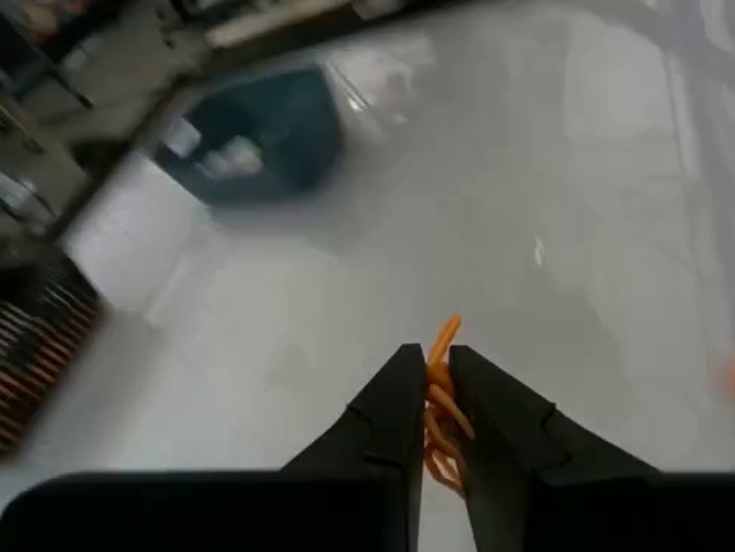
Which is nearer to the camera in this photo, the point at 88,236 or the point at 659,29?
the point at 659,29

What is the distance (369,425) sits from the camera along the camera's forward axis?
6.9 centimetres

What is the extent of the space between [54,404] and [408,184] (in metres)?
0.28

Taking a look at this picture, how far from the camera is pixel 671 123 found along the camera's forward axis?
0.888ft

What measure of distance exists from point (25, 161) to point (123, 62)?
1.25 m

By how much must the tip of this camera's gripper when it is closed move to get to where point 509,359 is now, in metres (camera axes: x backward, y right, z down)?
(-0.113, 0.049, 0.018)

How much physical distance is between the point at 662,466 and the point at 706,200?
13.5 cm

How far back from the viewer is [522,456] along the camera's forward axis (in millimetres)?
61

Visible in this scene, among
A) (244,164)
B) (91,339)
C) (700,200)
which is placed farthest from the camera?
(244,164)

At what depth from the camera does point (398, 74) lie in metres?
0.44

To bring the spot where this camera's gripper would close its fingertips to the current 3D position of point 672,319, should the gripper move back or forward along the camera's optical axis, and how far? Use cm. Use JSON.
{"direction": "forward", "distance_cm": 9.2}

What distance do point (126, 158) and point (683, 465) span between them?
0.60 meters

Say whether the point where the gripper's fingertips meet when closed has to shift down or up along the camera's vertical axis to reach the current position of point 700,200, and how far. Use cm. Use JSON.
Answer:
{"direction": "up", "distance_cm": 5.7}

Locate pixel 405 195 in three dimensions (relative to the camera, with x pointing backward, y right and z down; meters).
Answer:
(-0.328, 0.025, -0.053)

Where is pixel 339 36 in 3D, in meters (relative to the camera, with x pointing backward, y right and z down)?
(-0.545, -0.030, -0.262)

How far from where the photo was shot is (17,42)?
3.60 metres

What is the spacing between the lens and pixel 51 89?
4126 millimetres

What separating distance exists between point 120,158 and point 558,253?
520 millimetres

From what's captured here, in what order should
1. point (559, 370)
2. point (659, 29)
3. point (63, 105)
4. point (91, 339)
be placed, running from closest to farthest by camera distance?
point (559, 370) → point (659, 29) → point (91, 339) → point (63, 105)

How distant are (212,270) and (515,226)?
0.713ft

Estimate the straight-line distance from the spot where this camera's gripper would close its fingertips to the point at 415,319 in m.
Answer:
0.15

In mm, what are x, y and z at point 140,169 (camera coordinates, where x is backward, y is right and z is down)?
(-542, -243, -114)

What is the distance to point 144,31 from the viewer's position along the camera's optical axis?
455.8 cm

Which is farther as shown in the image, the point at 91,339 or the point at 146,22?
the point at 146,22

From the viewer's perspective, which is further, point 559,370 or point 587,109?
point 587,109

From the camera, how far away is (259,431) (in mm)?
255

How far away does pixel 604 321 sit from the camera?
0.21 m
